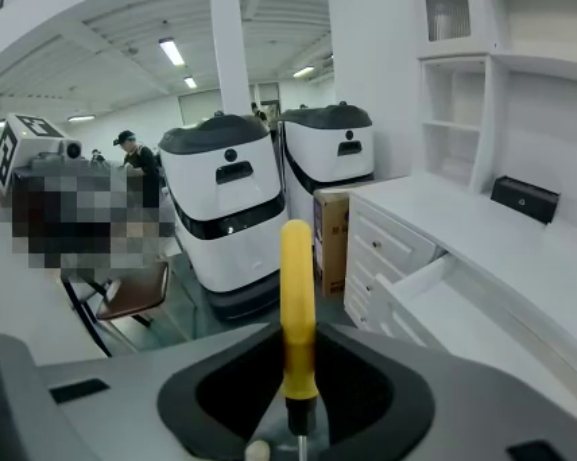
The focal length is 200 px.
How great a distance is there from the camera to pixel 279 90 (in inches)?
159.29

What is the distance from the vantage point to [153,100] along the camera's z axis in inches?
151.41

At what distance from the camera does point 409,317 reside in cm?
29.8

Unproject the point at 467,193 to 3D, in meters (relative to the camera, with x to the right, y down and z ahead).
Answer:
(0.659, -0.137, 0.589)

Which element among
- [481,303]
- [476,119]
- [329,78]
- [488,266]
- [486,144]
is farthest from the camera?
[329,78]

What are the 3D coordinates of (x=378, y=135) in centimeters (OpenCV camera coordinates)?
(60.5, -65.2, 123.2)

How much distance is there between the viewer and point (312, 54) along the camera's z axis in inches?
132.51

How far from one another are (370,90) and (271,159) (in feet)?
2.96

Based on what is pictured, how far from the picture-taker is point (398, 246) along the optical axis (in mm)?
545

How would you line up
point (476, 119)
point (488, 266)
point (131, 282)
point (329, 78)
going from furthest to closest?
1. point (329, 78)
2. point (131, 282)
3. point (476, 119)
4. point (488, 266)

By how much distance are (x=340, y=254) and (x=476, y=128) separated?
2.598 ft

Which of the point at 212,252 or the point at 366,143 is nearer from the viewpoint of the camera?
the point at 212,252

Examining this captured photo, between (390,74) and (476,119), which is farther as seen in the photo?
(390,74)

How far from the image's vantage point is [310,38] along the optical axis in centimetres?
295.4

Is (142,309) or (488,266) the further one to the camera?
(142,309)

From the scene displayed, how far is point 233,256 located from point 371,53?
4.912 ft

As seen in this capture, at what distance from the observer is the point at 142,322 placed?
3.583 ft

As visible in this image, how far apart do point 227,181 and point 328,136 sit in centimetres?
55.3

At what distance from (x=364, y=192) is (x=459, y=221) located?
1.071 ft

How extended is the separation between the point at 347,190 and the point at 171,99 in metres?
5.19

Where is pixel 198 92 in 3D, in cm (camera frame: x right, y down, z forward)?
(-210.2, -315.4, 396.3)

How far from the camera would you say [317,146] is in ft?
3.28

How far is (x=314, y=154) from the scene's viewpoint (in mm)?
1023
